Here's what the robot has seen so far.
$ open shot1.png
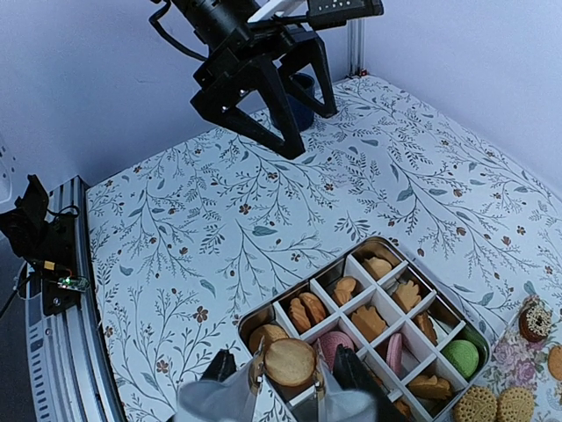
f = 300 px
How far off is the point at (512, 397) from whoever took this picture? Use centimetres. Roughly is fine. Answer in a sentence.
The camera sees the point at (512, 397) at a depth of 20 cm.
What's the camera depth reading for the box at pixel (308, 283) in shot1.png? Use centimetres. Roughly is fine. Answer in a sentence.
The depth of the box at pixel (308, 283) in shot1.png is 29 cm.
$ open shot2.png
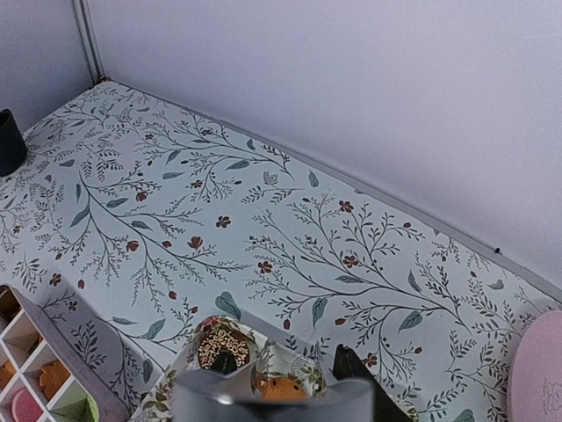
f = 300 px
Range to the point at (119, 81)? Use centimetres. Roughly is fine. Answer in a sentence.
The camera depth at the point at (119, 81) is 58 cm.
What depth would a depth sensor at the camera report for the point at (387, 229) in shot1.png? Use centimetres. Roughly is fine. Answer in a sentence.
The camera sees the point at (387, 229) in shot1.png at a depth of 38 cm.
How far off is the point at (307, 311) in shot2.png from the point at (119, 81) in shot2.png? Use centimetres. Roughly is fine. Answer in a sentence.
From the point at (119, 81) in shot2.png to the point at (307, 311) in shot2.png it is 63 cm.
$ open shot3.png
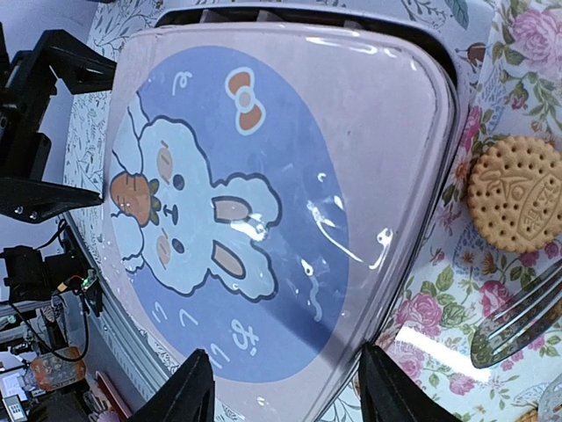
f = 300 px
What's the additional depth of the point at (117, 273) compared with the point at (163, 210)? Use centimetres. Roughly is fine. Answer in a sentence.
The point at (117, 273) is more remote from the camera than the point at (163, 210) by 5 cm.
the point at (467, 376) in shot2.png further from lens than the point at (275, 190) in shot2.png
No.
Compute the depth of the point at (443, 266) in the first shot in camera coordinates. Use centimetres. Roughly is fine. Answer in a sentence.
The z-distance from the camera to the point at (443, 266) in the first shot is 33 cm.
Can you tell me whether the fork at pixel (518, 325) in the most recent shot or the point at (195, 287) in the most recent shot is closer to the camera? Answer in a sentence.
Between the fork at pixel (518, 325) in the most recent shot and the point at (195, 287) in the most recent shot, the one closer to the camera is the fork at pixel (518, 325) in the most recent shot.
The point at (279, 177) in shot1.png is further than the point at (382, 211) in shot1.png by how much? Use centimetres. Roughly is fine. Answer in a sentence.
Seen from the camera, the point at (279, 177) in shot1.png lies further off than the point at (382, 211) in shot1.png by about 6 cm.
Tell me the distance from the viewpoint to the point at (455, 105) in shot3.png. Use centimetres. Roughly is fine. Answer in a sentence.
The picture puts the point at (455, 105) in shot3.png at a depth of 7 cm.
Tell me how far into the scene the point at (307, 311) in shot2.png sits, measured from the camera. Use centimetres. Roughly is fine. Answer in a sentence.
The picture puts the point at (307, 311) in shot2.png at a depth of 27 cm.
